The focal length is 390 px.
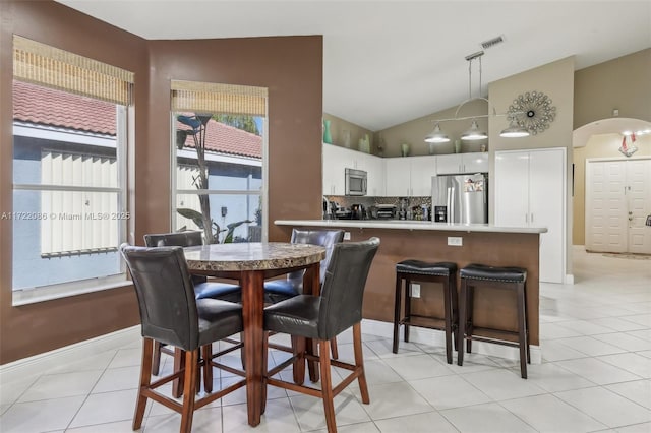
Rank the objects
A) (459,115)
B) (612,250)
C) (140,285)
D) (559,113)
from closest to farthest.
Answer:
(140,285) < (559,113) < (459,115) < (612,250)

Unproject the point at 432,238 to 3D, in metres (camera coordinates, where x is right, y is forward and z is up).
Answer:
(0.92, 3.33, -0.19)

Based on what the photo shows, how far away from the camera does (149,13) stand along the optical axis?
3.18m

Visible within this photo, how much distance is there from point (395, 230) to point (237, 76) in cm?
215

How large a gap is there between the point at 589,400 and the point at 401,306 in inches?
57.7

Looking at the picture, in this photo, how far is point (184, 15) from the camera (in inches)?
129

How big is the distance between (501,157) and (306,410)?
5.20 meters

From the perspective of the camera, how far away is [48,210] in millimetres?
2986

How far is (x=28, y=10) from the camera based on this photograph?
274cm

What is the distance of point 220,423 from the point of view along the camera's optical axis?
82.4 inches

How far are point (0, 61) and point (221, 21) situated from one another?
5.46 ft

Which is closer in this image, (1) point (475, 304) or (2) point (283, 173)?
(1) point (475, 304)

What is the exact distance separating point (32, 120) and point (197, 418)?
8.08 ft

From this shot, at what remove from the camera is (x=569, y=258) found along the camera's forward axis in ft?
18.9

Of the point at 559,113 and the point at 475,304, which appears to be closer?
the point at 475,304

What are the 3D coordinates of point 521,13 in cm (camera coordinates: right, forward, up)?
(207, 409, 215)

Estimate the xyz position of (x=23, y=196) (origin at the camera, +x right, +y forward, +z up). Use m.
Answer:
(-2.19, 2.81, 0.14)

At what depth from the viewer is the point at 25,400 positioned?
2342 millimetres

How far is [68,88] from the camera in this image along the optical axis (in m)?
3.01

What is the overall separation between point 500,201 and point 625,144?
5.30m

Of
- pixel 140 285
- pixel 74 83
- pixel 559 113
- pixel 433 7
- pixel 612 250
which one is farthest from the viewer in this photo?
pixel 612 250

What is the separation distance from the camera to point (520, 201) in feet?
19.5

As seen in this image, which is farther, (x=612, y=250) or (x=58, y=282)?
(x=612, y=250)
